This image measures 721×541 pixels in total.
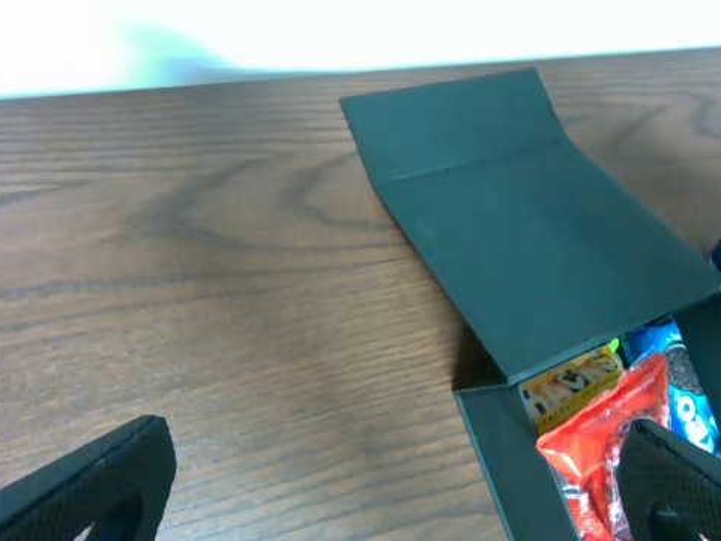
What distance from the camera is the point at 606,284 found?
32.2cm

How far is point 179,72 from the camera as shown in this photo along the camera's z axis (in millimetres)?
371

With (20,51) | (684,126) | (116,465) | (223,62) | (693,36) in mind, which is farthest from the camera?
(693,36)

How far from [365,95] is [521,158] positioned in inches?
5.60

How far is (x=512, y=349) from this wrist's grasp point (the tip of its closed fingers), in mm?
208

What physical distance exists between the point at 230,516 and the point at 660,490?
274mm

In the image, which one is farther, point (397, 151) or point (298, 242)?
point (397, 151)

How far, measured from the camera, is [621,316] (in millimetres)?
306

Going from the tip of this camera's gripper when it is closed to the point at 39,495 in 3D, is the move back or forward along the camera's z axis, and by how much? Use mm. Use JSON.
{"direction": "back", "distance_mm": 29}

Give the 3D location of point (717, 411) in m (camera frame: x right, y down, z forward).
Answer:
(0.278, 0.110, 0.358)

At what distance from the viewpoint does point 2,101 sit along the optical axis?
1.078 feet

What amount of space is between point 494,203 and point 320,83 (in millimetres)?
168

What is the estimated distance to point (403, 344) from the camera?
34.8 centimetres

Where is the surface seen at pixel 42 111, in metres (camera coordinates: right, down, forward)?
(-0.209, -0.104, 0.333)

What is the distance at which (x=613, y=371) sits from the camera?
0.978 ft

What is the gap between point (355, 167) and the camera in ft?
1.240

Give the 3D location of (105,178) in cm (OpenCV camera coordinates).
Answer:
(-16.7, -6.1, 33.1)

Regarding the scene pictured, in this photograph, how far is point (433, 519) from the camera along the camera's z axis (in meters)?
0.321

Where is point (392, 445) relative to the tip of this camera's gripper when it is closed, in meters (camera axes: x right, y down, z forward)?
(0.017, 0.084, 0.232)

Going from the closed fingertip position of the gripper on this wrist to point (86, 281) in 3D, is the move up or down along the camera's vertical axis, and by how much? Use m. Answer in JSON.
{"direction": "up", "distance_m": 0.027}

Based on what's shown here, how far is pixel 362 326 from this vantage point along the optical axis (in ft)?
1.132

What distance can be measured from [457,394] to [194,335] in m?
0.182

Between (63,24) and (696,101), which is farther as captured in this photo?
(696,101)

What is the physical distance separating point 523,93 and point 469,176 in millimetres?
117

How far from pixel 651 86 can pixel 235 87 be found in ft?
1.375

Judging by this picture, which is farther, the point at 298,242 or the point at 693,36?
the point at 693,36

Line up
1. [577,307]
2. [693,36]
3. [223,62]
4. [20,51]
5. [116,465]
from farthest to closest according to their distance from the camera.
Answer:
[693,36], [223,62], [20,51], [577,307], [116,465]
